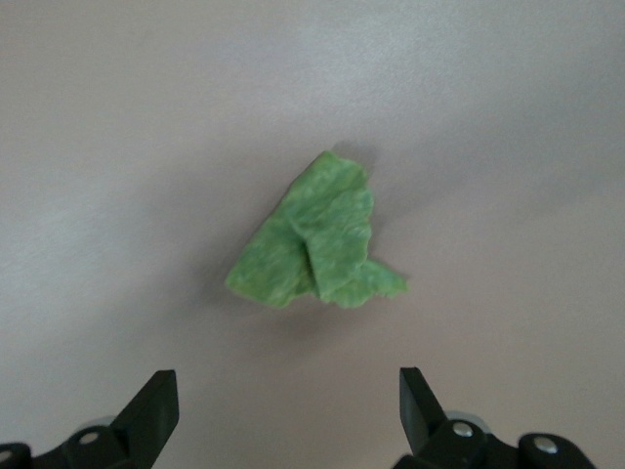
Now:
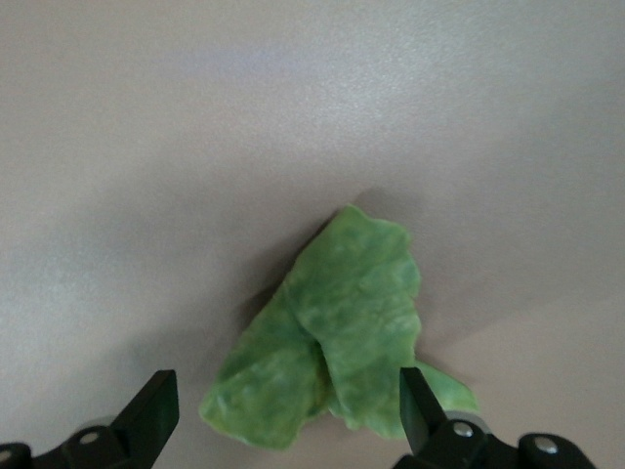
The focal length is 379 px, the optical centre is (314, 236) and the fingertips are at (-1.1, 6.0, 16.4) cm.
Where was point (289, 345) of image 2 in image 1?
[285, 242]
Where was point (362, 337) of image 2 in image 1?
[332, 238]
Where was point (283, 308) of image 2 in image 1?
[282, 217]
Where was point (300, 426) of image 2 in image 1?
[290, 298]
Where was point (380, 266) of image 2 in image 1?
[346, 192]
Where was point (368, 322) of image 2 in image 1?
[337, 229]
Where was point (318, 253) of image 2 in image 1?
[305, 180]
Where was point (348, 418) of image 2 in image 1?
[322, 292]
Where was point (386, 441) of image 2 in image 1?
[345, 309]
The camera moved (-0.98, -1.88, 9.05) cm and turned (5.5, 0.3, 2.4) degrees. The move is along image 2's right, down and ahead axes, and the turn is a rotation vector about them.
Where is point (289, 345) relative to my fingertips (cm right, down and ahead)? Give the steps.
In image 1: (285, 242)
Lens distortion: small
Corrected for the turn = (285, 242) rotated by (-5.5, -0.3, -2.4) degrees = (284, 280)
Parallax in y = 280 − 345 = -65 px
Pixels from centre = 280 − 236 = 44 px
Depth = (focal length × move down − pixels from centre × move ahead) ÷ parallax = (379 × (-1.88) − 44 × 9.05) ÷ (-65) = (-712.52 − 398.2) ÷ (-65) = -1110.72 ÷ (-65) = 17.1 cm
Right of the camera = (x − centre x) × depth ÷ focal length = (289 − 314) × 17.1 ÷ 379 = -1.1 cm
Down from the camera = (y − centre y) × depth ÷ focal length = (345 − 236) × 17.1 ÷ 379 = 4.9 cm
Offset = (right, down, depth) − fingertips = (-1.1, 4.9, 17.1) − (-1.1, 6.0, 16.4) = (0.0, -1.1, 0.7) cm
Would closing now pinch that exact spot? maybe
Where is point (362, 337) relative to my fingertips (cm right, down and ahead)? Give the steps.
In image 1: (332, 238)
Lens distortion: small
Corrected for the turn = (332, 238) rotated by (-5.5, -0.3, -2.4) degrees = (331, 274)
Parallax in y = 274 − 337 = -63 px
Pixels from centre = 274 − 236 = 38 px
Depth = (focal length × move down − pixels from centre × move ahead) ÷ parallax = (379 × (-1.88) − 38 × 9.05) ÷ (-63) = (-712.52 − 343.9) ÷ (-63) = -1056.42 ÷ (-63) = 16.8 cm
Right of the camera = (x − centre x) × depth ÷ focal length = (362 − 314) × 16.8 ÷ 379 = 2.1 cm
Down from the camera = (y − centre y) × depth ÷ focal length = (337 − 236) × 16.8 ÷ 379 = 4.5 cm
Offset = (right, down, depth) − fingertips = (2.1, 4.5, 16.8) − (-1.1, 6.0, 16.4) = (3.2, -1.5, 0.4) cm
Would closing now pinch that exact spot? maybe
